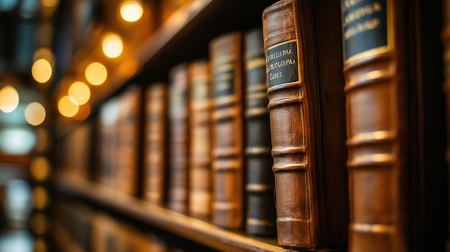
The black label on spine seen at (282, 64) is approximately 0.04 m in width.
In camera coordinates, the black label on spine seen at (282, 64) has a depth of 0.74 m.
